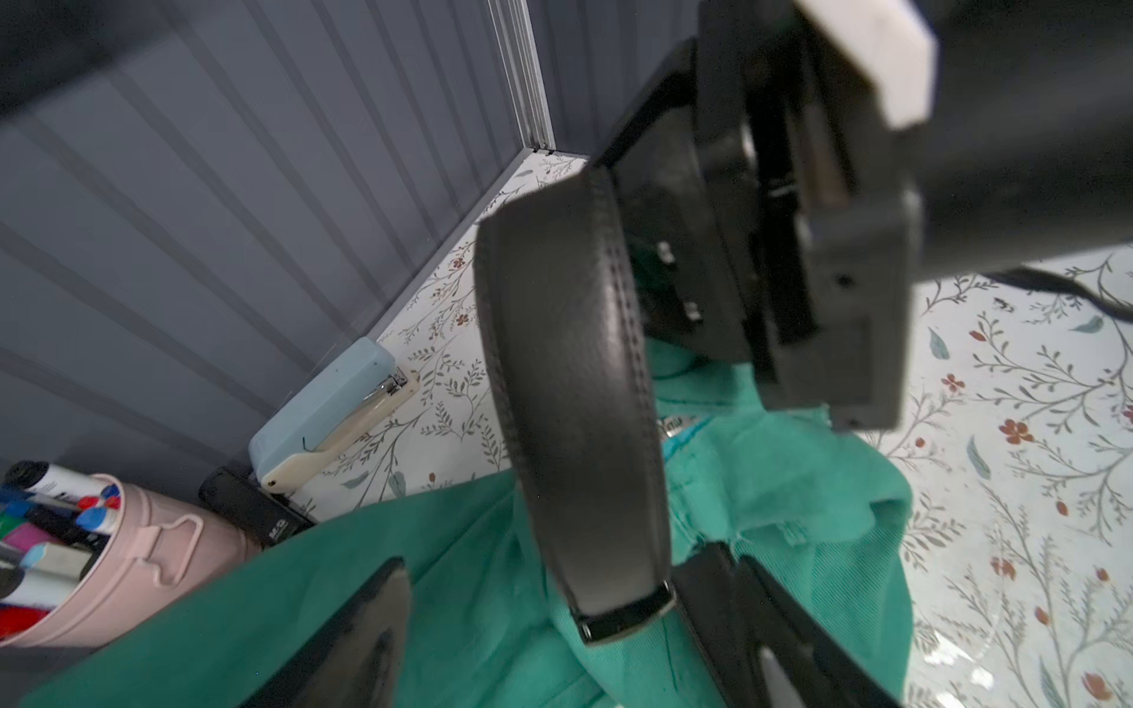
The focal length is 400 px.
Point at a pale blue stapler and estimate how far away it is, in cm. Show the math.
Position in the image: (356, 392)
Edges: (304, 387), (350, 444)
Size in pixels = √((350 − 304)² + (444 − 387)²) = 73 px
Real size ≈ 6.4 cm
Distance from the camera = focal length × real size ÷ size in pixels = 400 × 6.4 ÷ 73 = 35.1 cm
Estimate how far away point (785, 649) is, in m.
0.07
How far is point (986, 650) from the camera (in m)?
0.23
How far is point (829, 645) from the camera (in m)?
0.07
